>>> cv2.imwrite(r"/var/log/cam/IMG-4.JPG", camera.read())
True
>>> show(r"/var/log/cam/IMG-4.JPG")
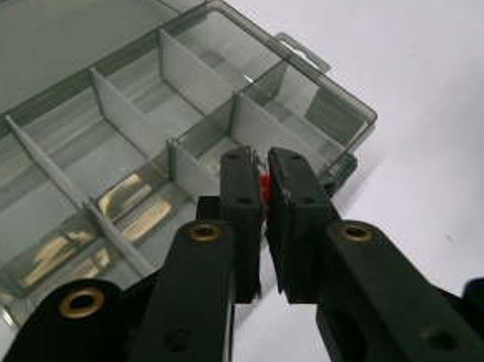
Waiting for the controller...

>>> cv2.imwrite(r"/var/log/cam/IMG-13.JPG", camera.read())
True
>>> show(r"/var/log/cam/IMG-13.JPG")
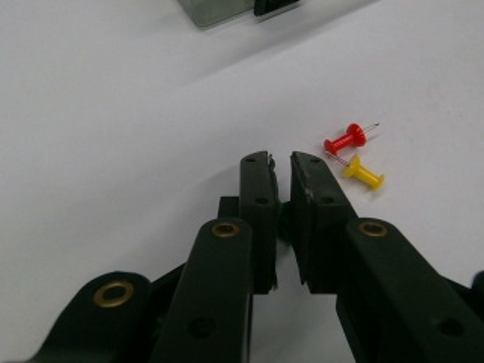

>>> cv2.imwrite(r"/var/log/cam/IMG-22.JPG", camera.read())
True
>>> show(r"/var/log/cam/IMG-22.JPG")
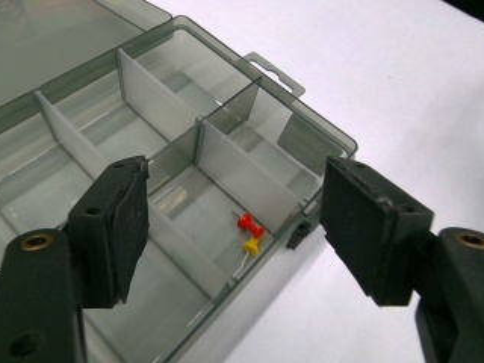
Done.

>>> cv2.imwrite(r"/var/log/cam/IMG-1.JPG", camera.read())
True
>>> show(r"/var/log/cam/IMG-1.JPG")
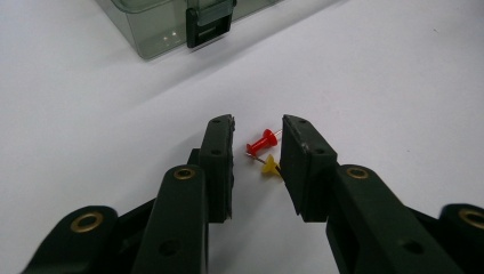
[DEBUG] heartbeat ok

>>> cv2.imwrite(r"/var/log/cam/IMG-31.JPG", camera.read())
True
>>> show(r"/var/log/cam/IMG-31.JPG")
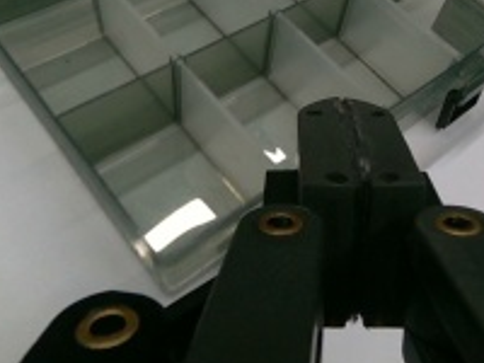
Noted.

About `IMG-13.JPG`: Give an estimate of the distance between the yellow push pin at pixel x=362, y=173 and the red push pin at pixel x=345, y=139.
approximately 1.3 cm
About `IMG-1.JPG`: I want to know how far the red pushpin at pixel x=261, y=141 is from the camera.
approximately 11.6 cm
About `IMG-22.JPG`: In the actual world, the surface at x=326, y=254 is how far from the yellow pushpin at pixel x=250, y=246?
approximately 4.4 cm
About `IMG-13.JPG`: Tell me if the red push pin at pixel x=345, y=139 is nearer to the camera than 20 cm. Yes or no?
yes
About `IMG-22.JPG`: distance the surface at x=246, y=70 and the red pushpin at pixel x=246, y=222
approximately 8.7 cm
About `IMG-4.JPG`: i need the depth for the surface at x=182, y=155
approximately 17.6 cm
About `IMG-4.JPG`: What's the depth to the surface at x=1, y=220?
approximately 18.4 cm
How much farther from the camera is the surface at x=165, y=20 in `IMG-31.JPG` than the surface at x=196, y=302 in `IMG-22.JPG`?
10.5 cm
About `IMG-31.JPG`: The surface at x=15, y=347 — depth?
approximately 18.5 cm
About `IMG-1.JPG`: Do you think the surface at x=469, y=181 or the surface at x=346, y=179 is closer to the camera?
the surface at x=346, y=179
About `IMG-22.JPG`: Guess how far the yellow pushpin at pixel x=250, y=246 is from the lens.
approximately 17.2 cm
